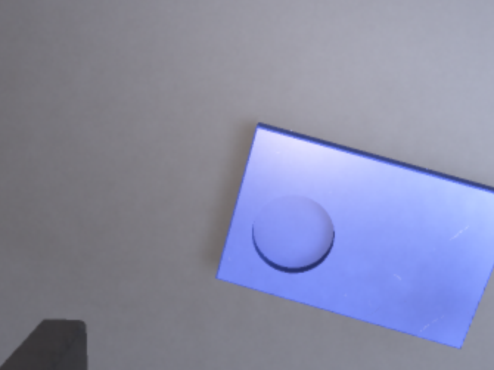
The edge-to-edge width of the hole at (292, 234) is 22 mm.
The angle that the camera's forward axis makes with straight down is 14 degrees.
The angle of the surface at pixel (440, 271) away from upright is 90 degrees.
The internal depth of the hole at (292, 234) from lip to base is 4 mm.
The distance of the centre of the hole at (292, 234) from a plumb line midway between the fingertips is 20 mm.
